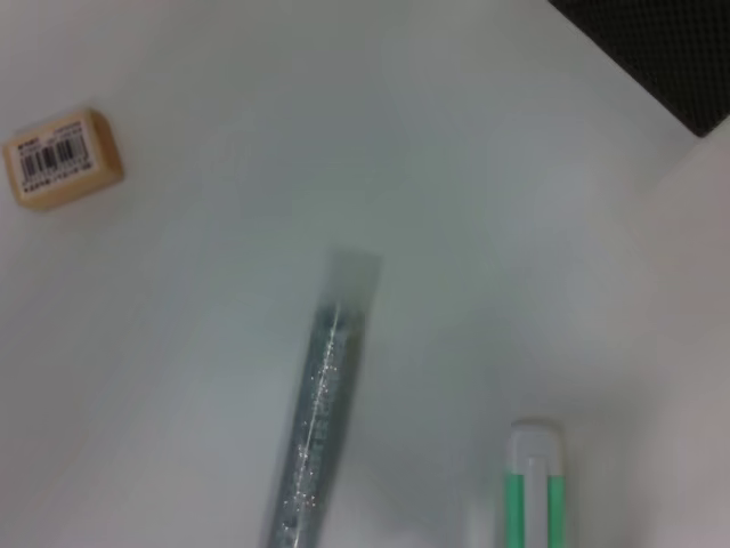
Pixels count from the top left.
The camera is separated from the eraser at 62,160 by 21.6 centimeters.
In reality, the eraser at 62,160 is 3.4 centimeters wide.
